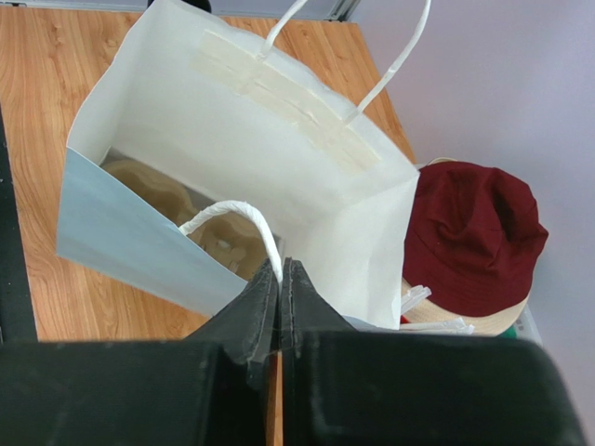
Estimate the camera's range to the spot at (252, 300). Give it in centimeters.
10.0 cm
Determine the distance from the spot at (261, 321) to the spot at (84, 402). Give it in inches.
2.3 in
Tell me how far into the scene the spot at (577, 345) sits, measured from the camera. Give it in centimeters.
62.3 cm
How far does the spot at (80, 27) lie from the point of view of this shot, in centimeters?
62.5 cm
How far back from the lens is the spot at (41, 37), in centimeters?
59.2 cm
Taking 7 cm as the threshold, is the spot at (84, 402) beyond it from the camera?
No
